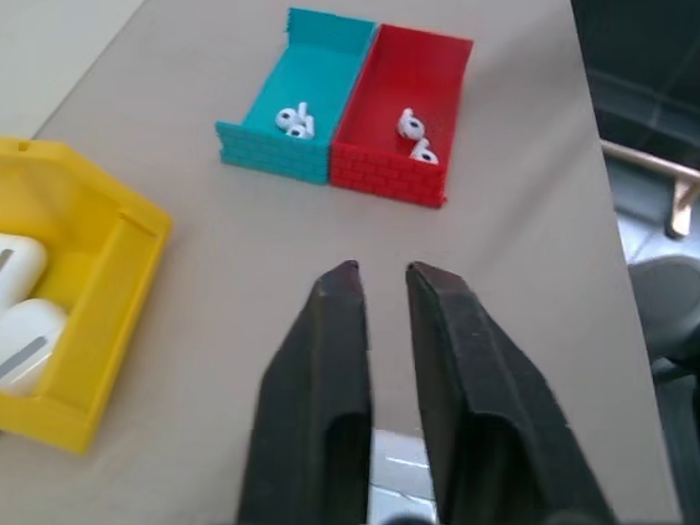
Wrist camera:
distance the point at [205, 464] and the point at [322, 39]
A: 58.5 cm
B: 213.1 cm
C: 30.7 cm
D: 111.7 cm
C
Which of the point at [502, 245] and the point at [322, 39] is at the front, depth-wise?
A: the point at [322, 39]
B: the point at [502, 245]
B
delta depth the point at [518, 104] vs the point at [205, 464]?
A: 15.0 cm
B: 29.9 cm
A
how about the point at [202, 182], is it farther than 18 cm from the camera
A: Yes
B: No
A
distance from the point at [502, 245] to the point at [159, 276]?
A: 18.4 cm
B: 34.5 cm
A
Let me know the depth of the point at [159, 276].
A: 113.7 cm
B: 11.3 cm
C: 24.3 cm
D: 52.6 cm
C
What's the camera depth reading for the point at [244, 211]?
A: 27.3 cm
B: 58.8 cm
A
